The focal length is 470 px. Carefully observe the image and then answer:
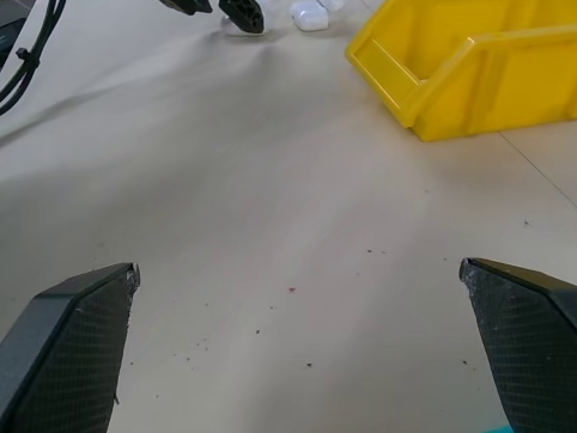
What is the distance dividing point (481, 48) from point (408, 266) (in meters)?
0.152

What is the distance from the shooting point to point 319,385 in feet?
0.694

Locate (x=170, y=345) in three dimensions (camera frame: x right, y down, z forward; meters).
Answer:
(-0.058, 0.063, 0.228)

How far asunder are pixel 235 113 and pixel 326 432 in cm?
27.4

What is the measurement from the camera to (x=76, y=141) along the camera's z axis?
36.8cm

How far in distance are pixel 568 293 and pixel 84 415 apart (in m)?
0.077

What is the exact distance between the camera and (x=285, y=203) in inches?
12.10

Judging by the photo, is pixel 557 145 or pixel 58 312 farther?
pixel 557 145

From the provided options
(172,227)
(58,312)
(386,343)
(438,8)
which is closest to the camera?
(58,312)

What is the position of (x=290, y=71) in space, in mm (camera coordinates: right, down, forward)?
(1, -138, 455)

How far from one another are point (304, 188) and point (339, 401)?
15.2cm

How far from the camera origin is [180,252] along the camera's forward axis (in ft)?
0.902

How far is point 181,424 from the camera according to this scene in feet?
0.651

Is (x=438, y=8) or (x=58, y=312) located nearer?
(x=58, y=312)

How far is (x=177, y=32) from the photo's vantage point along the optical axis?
537 millimetres

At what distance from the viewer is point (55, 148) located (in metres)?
0.362

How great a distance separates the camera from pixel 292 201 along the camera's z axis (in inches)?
12.18

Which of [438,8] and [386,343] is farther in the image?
[438,8]

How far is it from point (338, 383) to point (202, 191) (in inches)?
6.35

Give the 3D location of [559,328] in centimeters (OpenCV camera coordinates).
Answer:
(4.1, 1.7, 7.1)

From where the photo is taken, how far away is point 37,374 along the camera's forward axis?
5.9cm

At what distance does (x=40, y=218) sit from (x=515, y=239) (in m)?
0.295

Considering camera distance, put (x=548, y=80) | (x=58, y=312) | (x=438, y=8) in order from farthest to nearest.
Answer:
(x=438, y=8) → (x=548, y=80) → (x=58, y=312)
